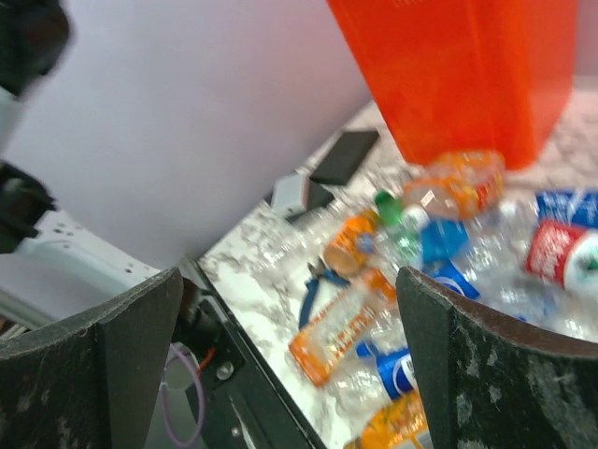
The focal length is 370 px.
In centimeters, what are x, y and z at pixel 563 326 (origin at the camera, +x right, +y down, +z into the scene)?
(29.2, 11.1, 40.3)

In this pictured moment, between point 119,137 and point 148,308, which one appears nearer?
point 148,308

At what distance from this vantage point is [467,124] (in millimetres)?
553

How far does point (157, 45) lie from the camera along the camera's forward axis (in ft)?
2.293

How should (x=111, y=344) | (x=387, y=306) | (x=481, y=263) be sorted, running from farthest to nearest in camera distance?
(x=387, y=306), (x=481, y=263), (x=111, y=344)

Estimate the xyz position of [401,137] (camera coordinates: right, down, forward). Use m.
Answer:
(0.181, -0.164, 0.666)

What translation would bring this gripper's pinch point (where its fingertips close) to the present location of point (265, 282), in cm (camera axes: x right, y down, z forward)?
(-6.3, 8.6, 54.6)

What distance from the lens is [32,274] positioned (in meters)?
0.727

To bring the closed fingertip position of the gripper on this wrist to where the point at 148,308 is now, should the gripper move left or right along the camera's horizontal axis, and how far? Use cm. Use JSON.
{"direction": "left", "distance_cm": 4.4}

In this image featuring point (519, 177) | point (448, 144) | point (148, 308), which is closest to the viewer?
point (148, 308)

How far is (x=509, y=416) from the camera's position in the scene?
2.67 inches

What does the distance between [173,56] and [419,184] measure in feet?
1.788

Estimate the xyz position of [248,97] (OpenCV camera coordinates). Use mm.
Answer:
(-122, -293, 827)

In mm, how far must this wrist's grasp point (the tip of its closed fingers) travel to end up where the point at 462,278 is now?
326

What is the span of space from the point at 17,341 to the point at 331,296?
0.536 metres

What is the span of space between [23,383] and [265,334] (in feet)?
1.850

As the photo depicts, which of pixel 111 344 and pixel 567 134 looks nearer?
pixel 111 344

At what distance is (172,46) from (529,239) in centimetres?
70.1

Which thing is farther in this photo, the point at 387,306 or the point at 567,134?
the point at 567,134

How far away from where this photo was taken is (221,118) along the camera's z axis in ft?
2.672

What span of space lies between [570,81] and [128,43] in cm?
78.4

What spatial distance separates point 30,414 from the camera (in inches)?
2.68

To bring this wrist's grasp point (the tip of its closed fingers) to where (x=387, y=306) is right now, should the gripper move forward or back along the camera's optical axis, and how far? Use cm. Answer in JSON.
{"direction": "forward", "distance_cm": 34.9}

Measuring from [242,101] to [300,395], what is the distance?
0.620 meters

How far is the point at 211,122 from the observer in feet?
2.644

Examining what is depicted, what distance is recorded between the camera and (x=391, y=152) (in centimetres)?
77.2

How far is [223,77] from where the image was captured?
784 mm
